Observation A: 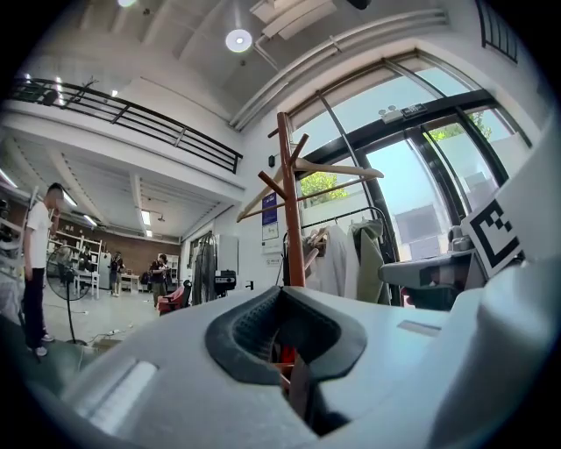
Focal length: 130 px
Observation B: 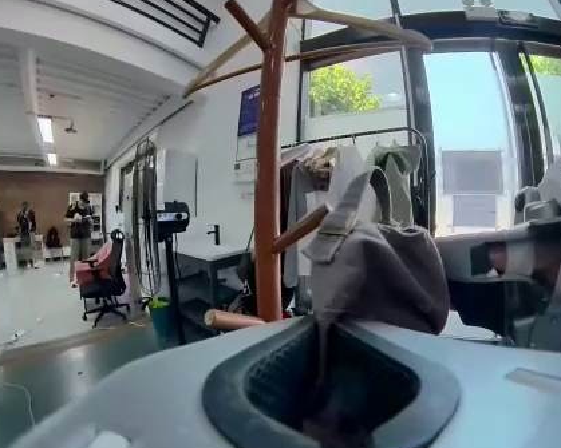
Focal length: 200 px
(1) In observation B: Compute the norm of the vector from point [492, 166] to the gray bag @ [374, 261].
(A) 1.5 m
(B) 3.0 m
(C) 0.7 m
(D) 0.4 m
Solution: A
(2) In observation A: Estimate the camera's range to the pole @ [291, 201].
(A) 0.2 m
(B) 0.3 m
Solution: B
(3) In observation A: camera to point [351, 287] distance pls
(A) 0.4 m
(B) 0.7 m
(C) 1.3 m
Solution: B
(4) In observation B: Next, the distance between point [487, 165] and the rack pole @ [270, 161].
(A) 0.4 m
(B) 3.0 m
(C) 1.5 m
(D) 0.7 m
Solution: C
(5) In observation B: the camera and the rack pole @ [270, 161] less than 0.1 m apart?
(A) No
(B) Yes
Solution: A
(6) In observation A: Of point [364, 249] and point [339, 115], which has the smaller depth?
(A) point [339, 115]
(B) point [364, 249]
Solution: B
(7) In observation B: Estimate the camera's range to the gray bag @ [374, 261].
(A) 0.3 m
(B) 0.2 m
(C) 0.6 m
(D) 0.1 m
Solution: D
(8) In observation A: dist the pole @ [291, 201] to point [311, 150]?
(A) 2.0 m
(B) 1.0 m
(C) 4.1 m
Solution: A
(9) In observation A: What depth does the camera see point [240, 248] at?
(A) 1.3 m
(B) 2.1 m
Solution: B
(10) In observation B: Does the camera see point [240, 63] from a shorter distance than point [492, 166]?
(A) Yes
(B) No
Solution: B
